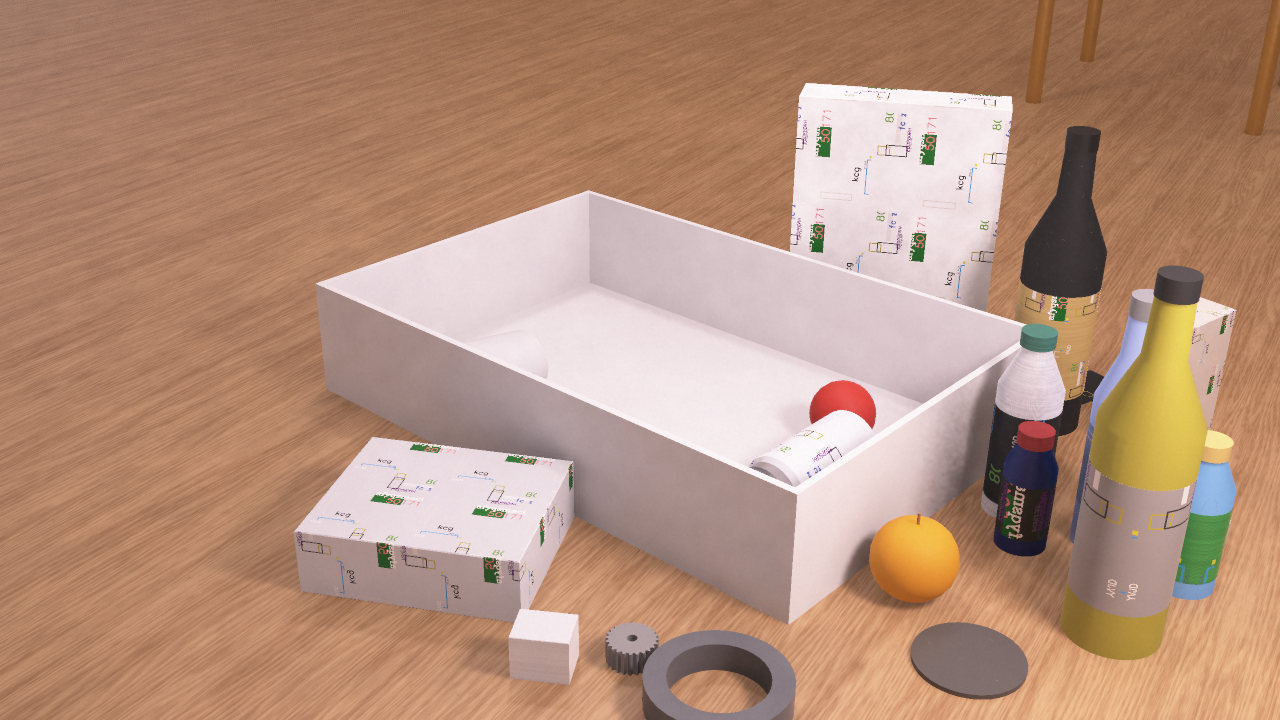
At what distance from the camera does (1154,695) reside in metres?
0.984

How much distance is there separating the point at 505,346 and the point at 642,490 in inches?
10.63

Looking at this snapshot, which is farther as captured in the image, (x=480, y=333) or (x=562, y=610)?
(x=480, y=333)

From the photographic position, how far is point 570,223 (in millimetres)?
1614

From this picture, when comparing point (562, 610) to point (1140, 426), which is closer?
point (1140, 426)

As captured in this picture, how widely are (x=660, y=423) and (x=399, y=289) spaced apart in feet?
1.067

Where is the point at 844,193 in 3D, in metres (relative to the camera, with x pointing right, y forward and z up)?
(0.217, 1.423, 0.176)

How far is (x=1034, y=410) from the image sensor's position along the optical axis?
1140 millimetres

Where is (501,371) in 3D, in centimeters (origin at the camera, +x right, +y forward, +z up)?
(-12.4, 120.1, -1.0)

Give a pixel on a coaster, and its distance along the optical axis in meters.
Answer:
(969,660), 1.012 meters

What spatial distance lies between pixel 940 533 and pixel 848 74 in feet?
5.712

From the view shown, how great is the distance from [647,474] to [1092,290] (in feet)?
1.570

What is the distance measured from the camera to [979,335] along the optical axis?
131.6 centimetres

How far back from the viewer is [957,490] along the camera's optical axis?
1.228 meters

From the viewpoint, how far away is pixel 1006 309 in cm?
161.6

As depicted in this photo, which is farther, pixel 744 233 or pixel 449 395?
pixel 744 233

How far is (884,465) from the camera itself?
3.608ft

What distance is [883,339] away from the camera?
4.580 ft
